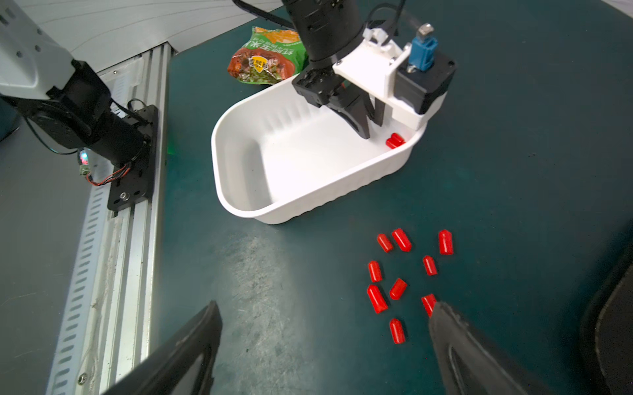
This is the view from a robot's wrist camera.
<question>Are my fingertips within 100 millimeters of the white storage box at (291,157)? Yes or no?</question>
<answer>no</answer>
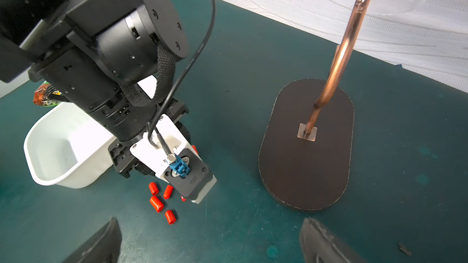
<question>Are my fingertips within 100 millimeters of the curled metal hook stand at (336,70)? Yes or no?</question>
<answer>no</answer>
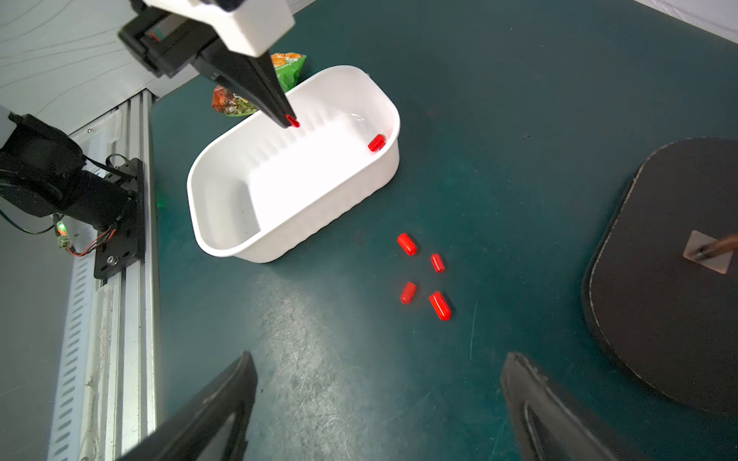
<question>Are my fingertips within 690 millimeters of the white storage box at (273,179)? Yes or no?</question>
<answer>yes</answer>
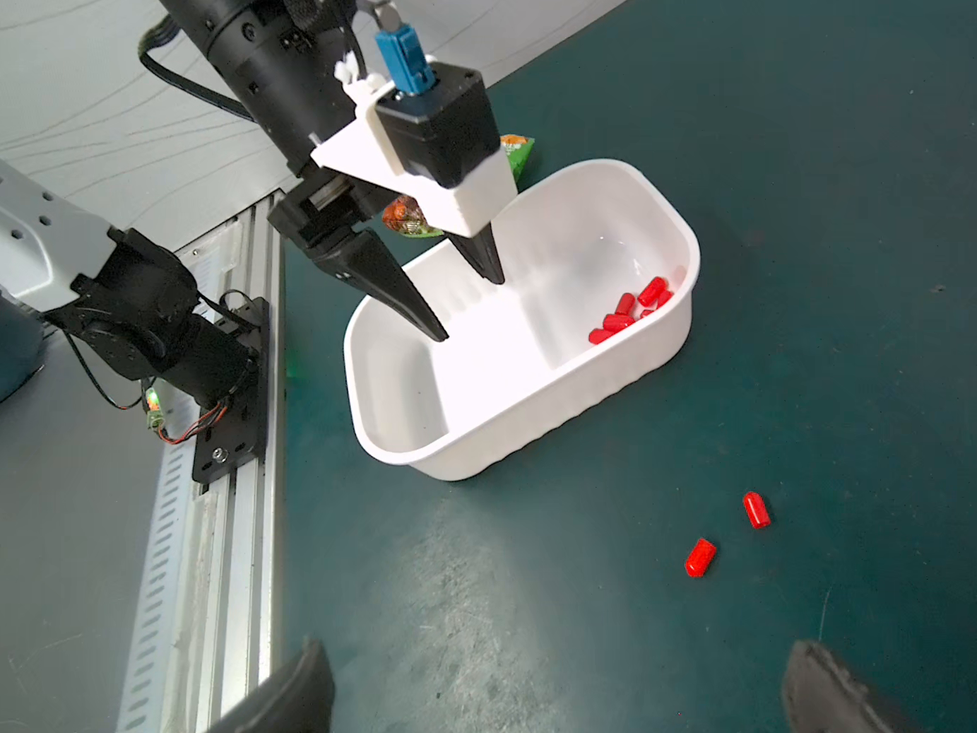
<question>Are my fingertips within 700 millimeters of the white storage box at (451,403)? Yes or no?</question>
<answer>yes</answer>
